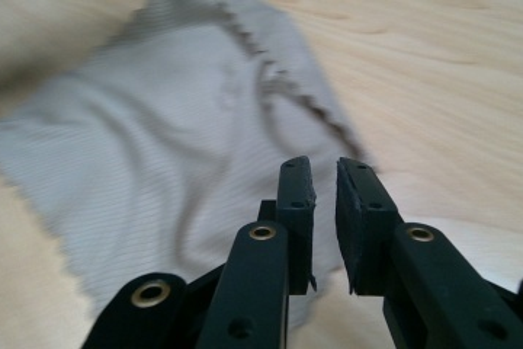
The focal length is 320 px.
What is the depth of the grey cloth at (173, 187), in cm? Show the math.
True span ≈ 16.8 cm
Edge pixels: (70, 260), (324, 83)
Span in pixels = √((324 - 70)² + (260 - 83)²) = 310 px
Depth = focal length · true span / span in pixels = 320 · 16.8 / 310 = 17.3 cm
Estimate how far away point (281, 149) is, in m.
0.174
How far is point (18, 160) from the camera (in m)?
0.191
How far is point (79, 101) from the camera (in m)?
0.215
